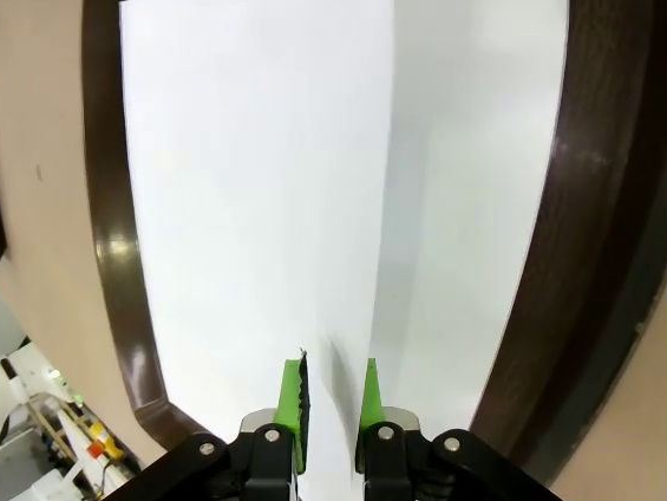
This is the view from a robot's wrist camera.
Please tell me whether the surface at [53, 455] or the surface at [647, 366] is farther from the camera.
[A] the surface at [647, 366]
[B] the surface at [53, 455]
[B] the surface at [53, 455]
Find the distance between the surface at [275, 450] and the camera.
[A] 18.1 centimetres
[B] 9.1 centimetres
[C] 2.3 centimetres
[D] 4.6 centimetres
[B] 9.1 centimetres
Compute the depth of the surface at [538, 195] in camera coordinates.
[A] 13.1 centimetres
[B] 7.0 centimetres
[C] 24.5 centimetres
[A] 13.1 centimetres
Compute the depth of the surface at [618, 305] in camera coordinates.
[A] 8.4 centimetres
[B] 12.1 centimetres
[B] 12.1 centimetres
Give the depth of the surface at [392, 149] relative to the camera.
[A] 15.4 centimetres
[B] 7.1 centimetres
[A] 15.4 centimetres
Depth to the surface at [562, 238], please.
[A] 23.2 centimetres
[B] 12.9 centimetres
[B] 12.9 centimetres
